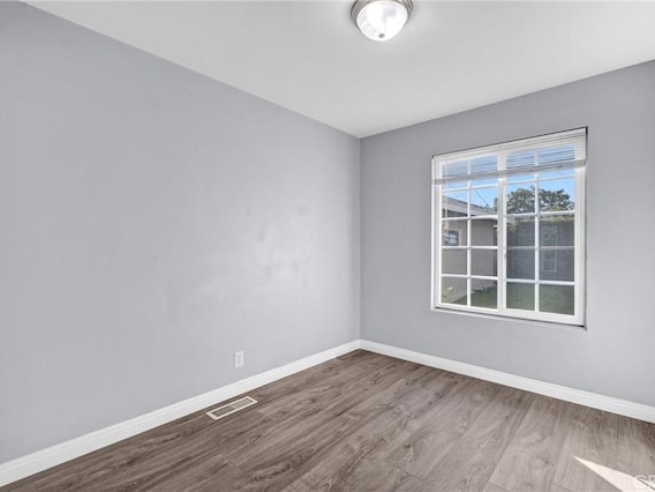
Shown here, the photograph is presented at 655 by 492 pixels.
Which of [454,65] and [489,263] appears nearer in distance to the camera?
[454,65]

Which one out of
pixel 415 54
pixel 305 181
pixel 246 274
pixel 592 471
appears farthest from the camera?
pixel 305 181

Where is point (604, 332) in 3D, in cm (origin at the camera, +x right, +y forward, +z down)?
(215, 255, 67)

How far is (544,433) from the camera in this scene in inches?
88.5

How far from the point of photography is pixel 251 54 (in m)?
2.42

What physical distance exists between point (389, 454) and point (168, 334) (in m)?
1.72

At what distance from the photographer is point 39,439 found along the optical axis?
77.9 inches

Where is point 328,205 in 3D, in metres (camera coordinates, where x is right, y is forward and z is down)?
(0.01, 3.83, -0.46)

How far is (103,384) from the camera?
221 centimetres

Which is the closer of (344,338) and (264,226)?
(264,226)

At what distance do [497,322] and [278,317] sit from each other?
2072 mm

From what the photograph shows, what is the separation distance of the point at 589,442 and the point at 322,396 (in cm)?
190

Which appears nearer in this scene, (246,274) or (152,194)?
(152,194)

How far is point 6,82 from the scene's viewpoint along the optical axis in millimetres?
1894

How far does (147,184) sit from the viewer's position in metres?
2.41

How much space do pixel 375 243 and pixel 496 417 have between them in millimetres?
2173

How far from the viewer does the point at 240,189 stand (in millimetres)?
2974

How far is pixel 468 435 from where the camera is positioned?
225 centimetres

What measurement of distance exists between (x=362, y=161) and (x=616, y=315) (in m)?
2.93

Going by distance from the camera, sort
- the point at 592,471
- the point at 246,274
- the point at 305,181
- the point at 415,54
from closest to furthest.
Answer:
the point at 592,471
the point at 415,54
the point at 246,274
the point at 305,181

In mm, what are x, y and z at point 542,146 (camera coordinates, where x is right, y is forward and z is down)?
(1917, 2944, -888)

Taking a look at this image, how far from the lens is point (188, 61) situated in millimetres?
2526

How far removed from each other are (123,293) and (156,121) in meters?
1.22
